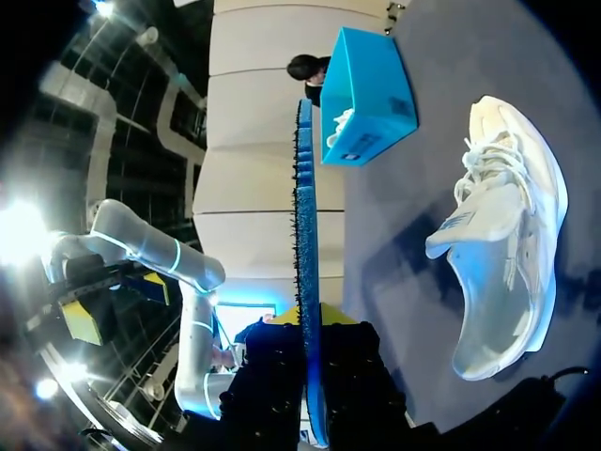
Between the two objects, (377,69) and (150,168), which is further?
(150,168)

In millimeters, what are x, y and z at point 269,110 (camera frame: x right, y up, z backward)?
(-422, 1151, -1604)

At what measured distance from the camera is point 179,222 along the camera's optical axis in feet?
14.60

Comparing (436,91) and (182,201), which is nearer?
(436,91)

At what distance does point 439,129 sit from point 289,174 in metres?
1.52

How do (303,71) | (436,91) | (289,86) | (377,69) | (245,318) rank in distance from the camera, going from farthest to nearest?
(245,318) → (289,86) → (303,71) → (377,69) → (436,91)

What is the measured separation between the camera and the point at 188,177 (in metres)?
4.54

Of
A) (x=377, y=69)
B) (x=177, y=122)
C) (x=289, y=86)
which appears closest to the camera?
(x=377, y=69)

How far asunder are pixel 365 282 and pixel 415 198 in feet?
1.23

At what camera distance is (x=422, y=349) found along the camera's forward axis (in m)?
0.30

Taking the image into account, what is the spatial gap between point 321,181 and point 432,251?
5.355 ft

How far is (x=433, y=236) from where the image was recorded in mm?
113

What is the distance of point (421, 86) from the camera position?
0.900ft

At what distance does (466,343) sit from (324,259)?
1805 mm

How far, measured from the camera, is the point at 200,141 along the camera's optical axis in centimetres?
471.0

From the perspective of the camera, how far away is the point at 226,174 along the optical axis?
5.376ft

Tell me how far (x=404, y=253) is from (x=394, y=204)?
0.12m

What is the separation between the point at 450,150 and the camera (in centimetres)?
24.7

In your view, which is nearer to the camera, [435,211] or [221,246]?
[435,211]

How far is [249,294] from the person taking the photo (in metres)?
1.96

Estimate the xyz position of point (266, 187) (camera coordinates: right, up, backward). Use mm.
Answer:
(-403, 374, -1635)

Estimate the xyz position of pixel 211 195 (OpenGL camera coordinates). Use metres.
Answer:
(-0.896, 0.311, -1.567)

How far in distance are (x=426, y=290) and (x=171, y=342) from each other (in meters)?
5.76
